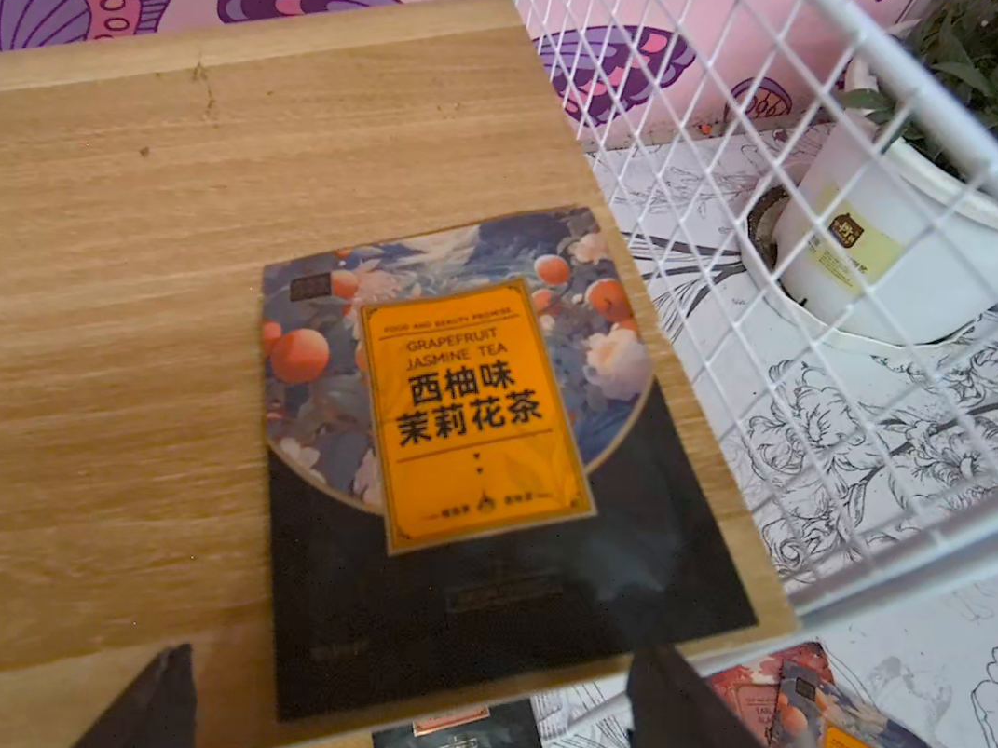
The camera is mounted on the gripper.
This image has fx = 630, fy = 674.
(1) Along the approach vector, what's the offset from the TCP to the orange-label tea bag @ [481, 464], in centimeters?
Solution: Along the gripper's pointing direction, the orange-label tea bag @ [481, 464] lies ahead of the fingertips by 3.3 centimeters.
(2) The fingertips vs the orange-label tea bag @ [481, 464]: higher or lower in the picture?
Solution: In the picture, the fingertips appear lower than the orange-label tea bag @ [481, 464].
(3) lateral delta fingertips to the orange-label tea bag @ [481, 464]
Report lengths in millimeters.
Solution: The side offset from the fingertips to the orange-label tea bag @ [481, 464] works out to 12 millimeters right.
